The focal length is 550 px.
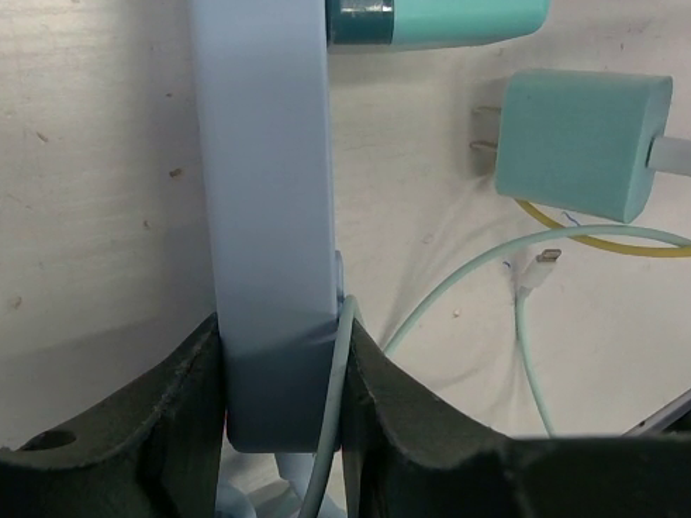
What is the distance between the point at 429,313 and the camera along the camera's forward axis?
0.209 metres

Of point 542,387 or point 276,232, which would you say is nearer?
point 276,232

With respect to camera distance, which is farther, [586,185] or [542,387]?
[542,387]

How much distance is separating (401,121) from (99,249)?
0.334 feet

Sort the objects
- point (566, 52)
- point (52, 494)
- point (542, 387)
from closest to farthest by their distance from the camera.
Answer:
point (52, 494) → point (566, 52) → point (542, 387)

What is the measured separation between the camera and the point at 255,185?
111 millimetres

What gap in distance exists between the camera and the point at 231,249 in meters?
0.116

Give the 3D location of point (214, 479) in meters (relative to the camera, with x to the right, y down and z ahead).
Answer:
(-0.030, 0.050, 0.126)

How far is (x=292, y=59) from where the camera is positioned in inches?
4.11

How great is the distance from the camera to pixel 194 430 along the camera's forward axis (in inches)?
4.07

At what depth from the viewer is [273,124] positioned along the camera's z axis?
108mm

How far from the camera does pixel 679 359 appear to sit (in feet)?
1.098

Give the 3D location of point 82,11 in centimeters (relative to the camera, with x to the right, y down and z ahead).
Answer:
(-6.1, -5.7, 12.1)

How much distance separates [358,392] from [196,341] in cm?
4.1

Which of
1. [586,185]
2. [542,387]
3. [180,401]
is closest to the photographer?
[180,401]

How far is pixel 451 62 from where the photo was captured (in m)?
0.186

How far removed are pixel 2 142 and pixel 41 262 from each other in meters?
0.029

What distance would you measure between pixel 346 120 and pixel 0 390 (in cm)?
11.9

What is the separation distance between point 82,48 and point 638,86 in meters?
0.149

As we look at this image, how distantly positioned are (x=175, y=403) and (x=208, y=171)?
4.7 cm

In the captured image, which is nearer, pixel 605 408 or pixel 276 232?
pixel 276 232

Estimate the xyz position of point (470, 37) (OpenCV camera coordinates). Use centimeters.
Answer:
(2.6, -4.6, 11.3)

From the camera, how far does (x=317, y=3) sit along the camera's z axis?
0.333ft
